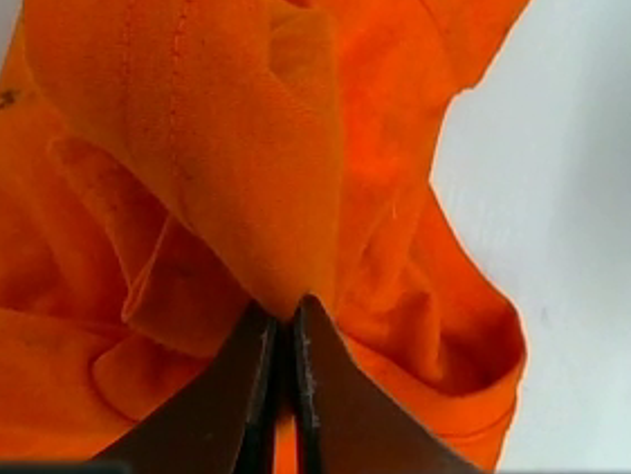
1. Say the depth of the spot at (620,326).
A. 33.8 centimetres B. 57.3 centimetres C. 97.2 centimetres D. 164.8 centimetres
A
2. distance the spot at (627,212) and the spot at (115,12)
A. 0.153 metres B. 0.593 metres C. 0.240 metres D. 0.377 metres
C
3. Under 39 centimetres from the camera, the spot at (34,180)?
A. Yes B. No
A
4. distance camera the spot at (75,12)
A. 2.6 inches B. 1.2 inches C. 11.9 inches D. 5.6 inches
D
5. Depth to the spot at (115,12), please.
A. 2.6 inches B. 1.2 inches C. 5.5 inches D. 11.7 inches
C
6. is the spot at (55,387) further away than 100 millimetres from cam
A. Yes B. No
A
